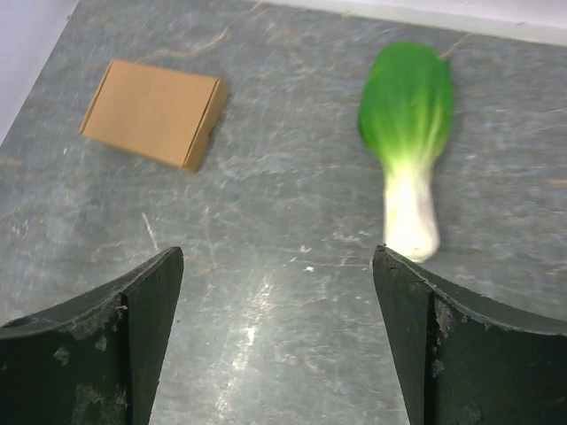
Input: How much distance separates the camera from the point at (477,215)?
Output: 0.378 metres.
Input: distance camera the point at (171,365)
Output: 0.430 metres.
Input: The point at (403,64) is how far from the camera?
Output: 0.369 metres.
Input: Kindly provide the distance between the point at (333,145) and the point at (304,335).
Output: 0.234 metres.
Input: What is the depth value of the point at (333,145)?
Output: 0.442 metres.
